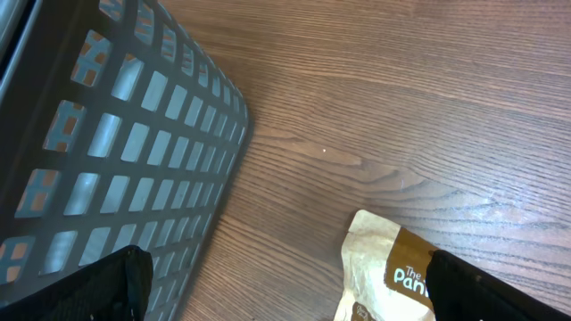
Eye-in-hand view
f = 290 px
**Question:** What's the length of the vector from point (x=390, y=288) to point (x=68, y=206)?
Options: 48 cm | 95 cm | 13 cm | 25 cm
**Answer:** 25 cm

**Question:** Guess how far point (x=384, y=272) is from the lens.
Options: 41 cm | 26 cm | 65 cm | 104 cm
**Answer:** 26 cm

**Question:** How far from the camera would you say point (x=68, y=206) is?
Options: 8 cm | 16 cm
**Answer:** 16 cm

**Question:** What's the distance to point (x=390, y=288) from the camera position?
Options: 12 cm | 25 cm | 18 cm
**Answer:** 25 cm

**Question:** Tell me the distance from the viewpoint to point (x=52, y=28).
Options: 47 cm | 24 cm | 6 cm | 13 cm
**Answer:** 13 cm

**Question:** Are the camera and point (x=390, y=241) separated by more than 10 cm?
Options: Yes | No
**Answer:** Yes

